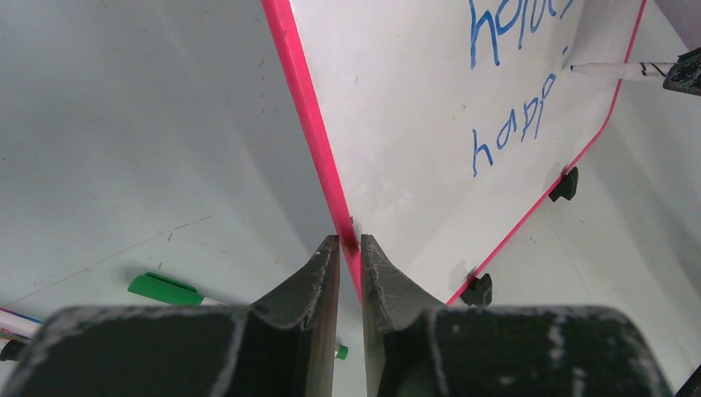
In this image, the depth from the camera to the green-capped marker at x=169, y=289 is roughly 24.1 centimetres.
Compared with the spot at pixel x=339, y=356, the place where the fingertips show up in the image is higher.
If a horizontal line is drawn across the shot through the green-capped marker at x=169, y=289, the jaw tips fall above it.
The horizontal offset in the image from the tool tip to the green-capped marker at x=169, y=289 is 12.3 centimetres left.
